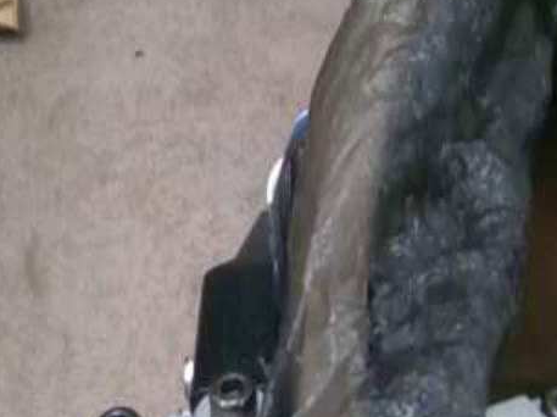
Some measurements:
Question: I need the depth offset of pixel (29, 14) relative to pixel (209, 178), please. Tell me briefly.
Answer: 7.0 in behind.

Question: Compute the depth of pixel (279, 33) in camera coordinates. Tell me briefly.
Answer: 40.1 in or so.

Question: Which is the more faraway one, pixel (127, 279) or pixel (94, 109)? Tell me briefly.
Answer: Pixel (94, 109), by depth.

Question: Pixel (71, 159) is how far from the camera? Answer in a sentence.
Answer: It's roughly 31.5 in from the lens.

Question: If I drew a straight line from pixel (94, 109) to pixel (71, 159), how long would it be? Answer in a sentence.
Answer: The distance is about 3.4 in.

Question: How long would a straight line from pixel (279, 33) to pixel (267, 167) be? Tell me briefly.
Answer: Estimated: 10.4 in.

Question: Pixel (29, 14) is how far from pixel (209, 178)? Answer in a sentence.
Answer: The distance is about 16.4 in.

